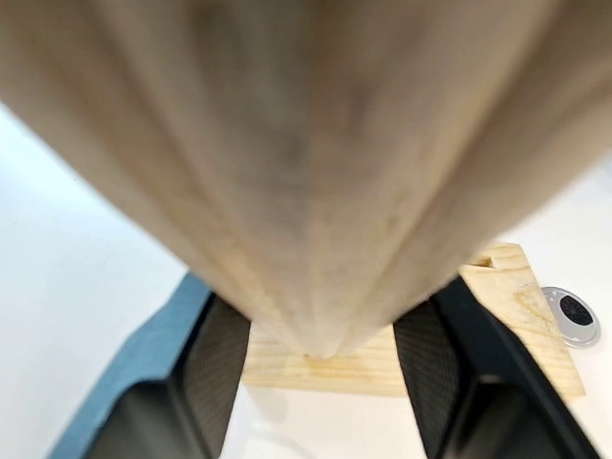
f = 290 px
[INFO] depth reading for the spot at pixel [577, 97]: 4.2 cm
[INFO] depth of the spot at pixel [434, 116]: 4.5 cm
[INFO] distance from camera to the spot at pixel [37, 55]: 4.4 cm
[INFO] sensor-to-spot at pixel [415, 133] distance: 4.7 cm
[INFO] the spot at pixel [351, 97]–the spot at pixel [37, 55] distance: 4.6 cm
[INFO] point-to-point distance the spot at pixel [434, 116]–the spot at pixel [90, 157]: 5.7 cm
